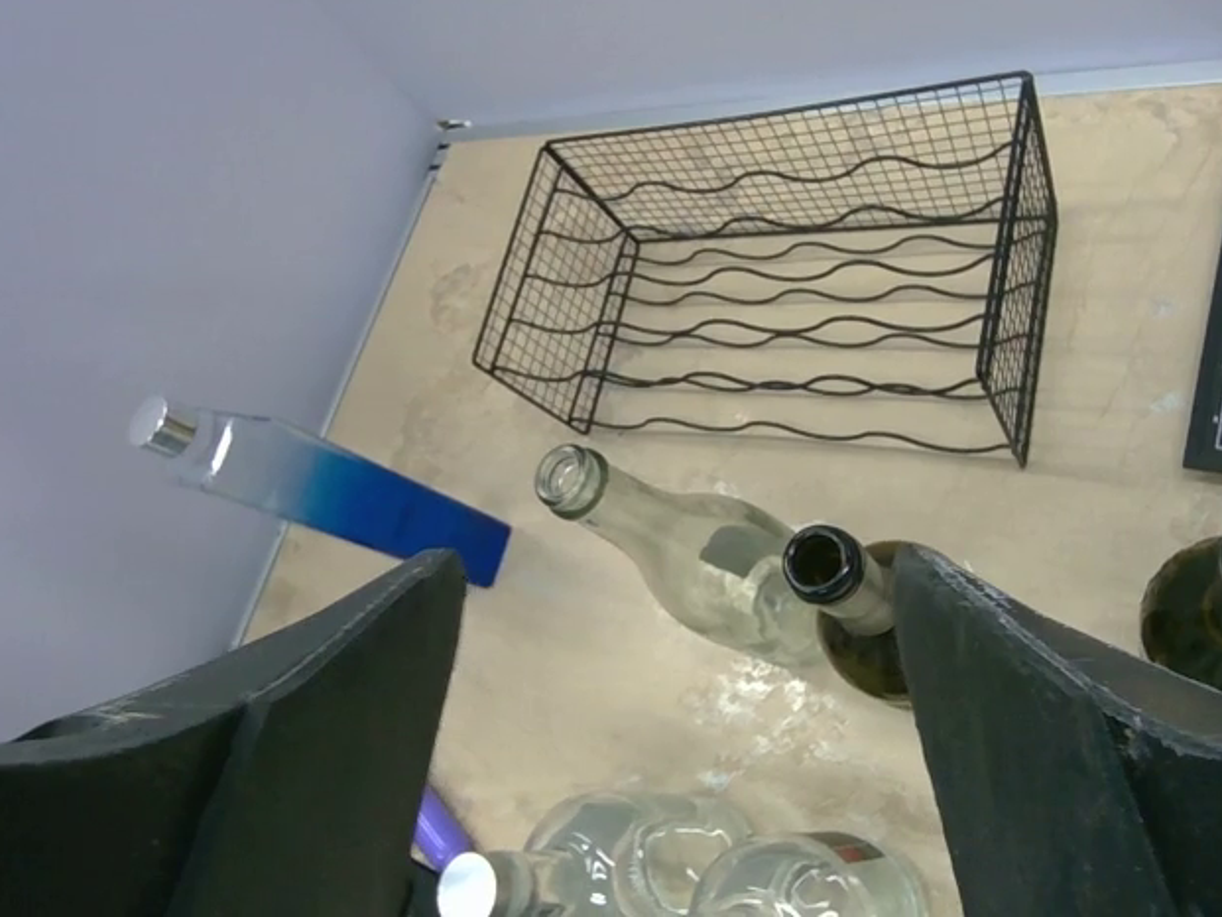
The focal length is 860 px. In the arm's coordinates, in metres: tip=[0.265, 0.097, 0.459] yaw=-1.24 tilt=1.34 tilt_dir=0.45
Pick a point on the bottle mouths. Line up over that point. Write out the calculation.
Bottle mouths: at (825, 563)
Spot straight below the gripper: (1031, 826)
Error right in the picture ≈ -0.020 m
Error up in the picture ≈ 0.066 m
Picture right, in the arm's axes = (cos(yaw), sin(yaw)) = (cos(-1.24), sin(-1.24)) = (0.325, -0.946)
Picture up, in the arm's axes = (-sin(yaw), cos(yaw)) = (0.946, 0.325)
Move = error right · picture right + error up · picture up = -0.020 · (0.325, -0.946) + 0.066 · (0.946, 0.325) = (0.056, 0.040) m
Goal = tip + move = (0.265, 0.097) + (0.056, 0.040) = (0.321, 0.137) m
Length of the move = √(0.056² + 0.040²) = 0.069 m
Lined up already (within 0.02 m)? 0.069 ≥ 0.02, so no
